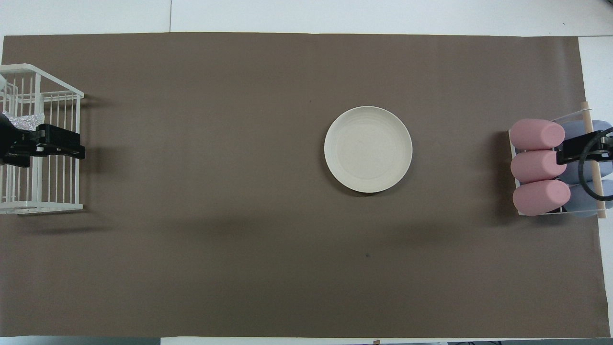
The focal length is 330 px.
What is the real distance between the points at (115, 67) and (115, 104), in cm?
10.4
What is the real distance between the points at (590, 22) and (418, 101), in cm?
53.7
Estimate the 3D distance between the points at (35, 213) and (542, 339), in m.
1.322
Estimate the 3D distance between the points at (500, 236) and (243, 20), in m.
0.894
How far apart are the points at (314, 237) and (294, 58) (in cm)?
48.3
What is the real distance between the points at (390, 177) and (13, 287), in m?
0.985
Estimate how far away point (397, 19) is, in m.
0.910
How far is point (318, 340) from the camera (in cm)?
81.1
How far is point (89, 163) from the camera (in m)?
0.857
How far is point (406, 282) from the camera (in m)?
0.826
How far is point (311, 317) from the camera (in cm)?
81.6
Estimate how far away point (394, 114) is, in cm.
86.6
